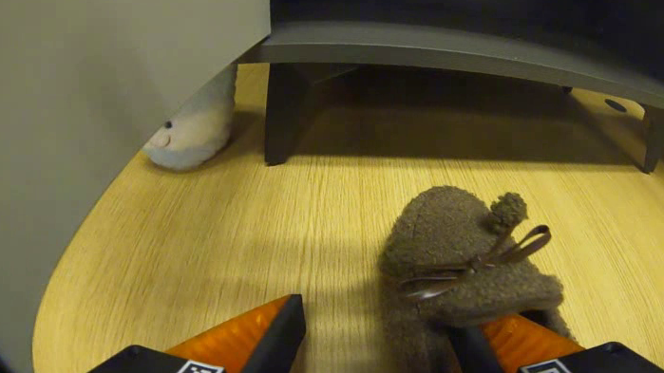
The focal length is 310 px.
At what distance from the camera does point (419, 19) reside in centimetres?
26.2

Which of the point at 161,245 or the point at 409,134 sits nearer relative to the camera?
the point at 161,245

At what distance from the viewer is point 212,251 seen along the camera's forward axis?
0.700 feet

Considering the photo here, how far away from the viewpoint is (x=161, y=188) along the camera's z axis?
265 mm

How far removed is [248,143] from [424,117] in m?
0.205

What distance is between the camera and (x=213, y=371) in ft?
0.233

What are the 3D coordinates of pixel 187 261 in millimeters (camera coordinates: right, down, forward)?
(-110, 65, 206)

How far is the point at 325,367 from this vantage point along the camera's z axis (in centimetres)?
15.0

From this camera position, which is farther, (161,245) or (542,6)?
(542,6)

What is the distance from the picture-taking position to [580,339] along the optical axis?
0.441ft

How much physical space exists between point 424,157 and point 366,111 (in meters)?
0.106

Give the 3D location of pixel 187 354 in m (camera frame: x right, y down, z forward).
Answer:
(-0.055, 0.070, 0.087)

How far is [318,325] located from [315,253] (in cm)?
5.9

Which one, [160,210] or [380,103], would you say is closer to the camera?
[160,210]

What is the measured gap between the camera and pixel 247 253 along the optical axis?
0.212 meters

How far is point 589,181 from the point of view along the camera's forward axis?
24.9cm

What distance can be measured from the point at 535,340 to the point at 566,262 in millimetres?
155

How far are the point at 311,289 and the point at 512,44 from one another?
0.288m

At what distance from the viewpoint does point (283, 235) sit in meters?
0.225

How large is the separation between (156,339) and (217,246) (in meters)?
0.096

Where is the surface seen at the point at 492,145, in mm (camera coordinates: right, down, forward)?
(176, -50, 299)
